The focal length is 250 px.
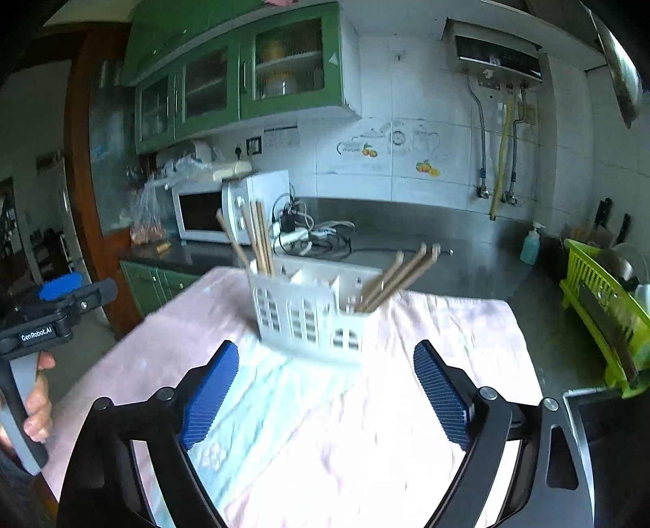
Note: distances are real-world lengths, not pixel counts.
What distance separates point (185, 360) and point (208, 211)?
67.4 cm

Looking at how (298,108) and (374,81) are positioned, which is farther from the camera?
(374,81)

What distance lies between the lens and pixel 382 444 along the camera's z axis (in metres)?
0.245

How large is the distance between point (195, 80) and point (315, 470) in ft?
4.057

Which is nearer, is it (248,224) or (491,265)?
(248,224)

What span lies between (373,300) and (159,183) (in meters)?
1.203

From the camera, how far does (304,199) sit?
1101 millimetres

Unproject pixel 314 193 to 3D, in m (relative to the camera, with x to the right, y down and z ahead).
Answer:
(-0.044, -0.372, 1.083)

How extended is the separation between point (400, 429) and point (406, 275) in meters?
0.195

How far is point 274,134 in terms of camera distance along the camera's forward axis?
39.51 inches

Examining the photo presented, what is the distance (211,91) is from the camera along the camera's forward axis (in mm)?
699

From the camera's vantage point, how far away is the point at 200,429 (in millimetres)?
66

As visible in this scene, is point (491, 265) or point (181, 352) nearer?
point (181, 352)

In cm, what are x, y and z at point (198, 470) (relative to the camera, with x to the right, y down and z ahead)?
(-15.1, 23.4, 20.3)

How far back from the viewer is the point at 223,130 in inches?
35.94

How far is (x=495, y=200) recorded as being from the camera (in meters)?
0.818

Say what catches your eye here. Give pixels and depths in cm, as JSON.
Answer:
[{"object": "pink-and-teal cloth-covered tabletop", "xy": [366, 426], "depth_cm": 27.1}]

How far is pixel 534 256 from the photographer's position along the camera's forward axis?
0.692 m
